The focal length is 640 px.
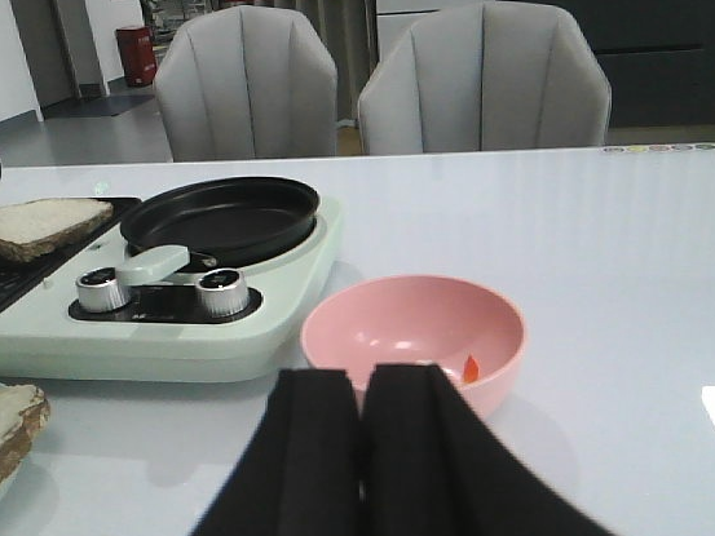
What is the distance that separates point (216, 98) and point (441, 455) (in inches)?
69.81

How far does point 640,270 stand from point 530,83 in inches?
31.23

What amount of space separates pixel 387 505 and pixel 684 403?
364 millimetres

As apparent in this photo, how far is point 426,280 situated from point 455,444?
0.349 meters

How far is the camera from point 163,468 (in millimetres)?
374

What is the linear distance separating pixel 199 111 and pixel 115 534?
1532 mm

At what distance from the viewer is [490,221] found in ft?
2.179

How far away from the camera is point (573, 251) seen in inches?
23.10

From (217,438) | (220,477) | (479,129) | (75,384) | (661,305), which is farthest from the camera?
(479,129)

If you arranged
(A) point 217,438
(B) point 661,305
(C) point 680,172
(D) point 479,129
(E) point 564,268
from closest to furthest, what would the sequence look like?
(A) point 217,438 → (B) point 661,305 → (E) point 564,268 → (C) point 680,172 → (D) point 479,129

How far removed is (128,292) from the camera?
426 millimetres

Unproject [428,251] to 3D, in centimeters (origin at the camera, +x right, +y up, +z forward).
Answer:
(6.8, 1.6, 61.1)

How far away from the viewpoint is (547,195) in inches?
28.19

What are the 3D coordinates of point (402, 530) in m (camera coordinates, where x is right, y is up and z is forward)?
(0.005, -0.032, 0.079)

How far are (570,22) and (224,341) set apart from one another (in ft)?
3.553

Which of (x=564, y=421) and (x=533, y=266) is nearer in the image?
(x=564, y=421)

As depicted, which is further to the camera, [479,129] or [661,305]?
[479,129]

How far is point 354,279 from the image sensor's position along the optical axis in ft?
1.858

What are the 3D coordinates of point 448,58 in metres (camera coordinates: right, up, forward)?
(0.184, 0.426, 1.286)

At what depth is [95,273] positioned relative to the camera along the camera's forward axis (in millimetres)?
431

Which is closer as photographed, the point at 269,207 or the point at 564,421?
the point at 564,421

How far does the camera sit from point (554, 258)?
1.882 feet

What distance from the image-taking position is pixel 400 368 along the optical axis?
11.3 cm
